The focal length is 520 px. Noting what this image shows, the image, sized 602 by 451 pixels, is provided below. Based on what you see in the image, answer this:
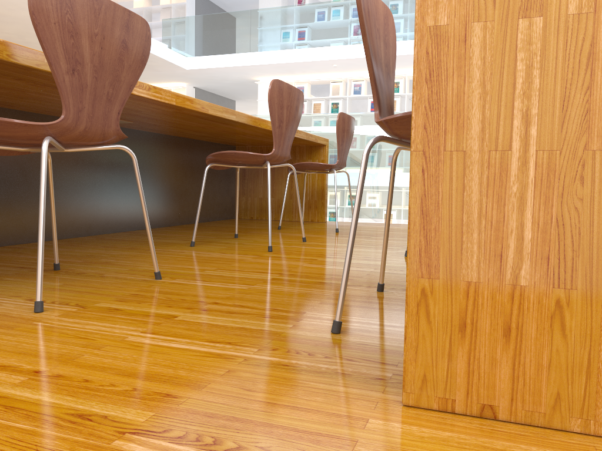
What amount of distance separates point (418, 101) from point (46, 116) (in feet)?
6.96

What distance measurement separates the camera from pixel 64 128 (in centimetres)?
117

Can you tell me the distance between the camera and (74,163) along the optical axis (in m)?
2.45

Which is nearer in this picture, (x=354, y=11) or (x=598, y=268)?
(x=598, y=268)

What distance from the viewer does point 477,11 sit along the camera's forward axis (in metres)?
0.58

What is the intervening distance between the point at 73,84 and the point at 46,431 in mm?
839

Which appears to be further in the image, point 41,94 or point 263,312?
point 41,94

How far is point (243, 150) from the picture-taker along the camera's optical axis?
397cm

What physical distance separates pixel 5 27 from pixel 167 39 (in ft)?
9.16

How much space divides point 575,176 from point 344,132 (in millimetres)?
2562

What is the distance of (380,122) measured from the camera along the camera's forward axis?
0.96 meters

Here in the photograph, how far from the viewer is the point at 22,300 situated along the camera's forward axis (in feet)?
3.82

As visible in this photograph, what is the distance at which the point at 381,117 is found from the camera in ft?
3.34

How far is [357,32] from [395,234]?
642cm

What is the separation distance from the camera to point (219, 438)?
0.55 m

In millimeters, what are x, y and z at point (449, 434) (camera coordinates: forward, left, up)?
(570, -162, -228)

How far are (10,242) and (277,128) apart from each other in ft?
3.91

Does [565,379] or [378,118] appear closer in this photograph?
[565,379]

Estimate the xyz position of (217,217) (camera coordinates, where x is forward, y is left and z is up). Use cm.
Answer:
(376, 60, 6)

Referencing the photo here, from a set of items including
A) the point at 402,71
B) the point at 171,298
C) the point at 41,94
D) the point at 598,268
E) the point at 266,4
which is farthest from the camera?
the point at 266,4

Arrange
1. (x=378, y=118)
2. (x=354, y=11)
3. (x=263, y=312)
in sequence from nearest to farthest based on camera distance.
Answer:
(x=378, y=118) → (x=263, y=312) → (x=354, y=11)

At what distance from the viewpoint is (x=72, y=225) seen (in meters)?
2.45

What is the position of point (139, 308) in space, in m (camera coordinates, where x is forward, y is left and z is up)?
(1.12, 0.35, -0.18)
